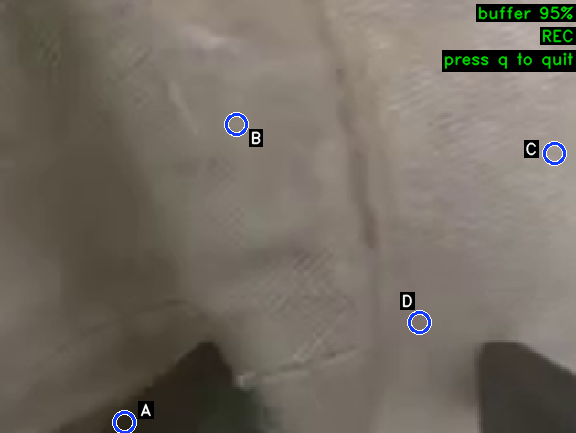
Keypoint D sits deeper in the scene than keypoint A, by 4.3 cm.
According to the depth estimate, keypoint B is 11.1 cm from the camera.
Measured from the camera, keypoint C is 12.4 cm away.
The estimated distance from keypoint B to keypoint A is 4.3 cm.
